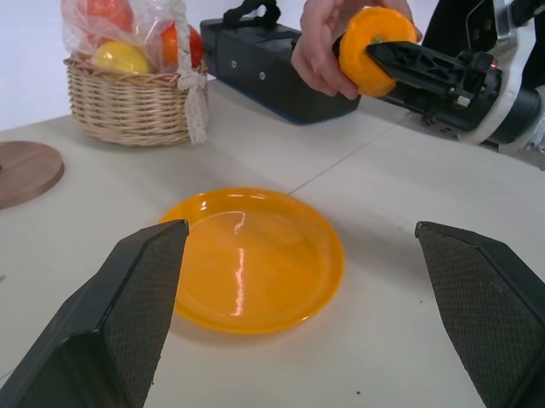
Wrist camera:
less depth (the surface at (212, 306) vs the surface at (250, 242)):
the surface at (212, 306)
distance camera to the surface at (513, 62):
23 centimetres
nearer the camera, the surface at (183, 153) or the surface at (227, 219):
the surface at (227, 219)
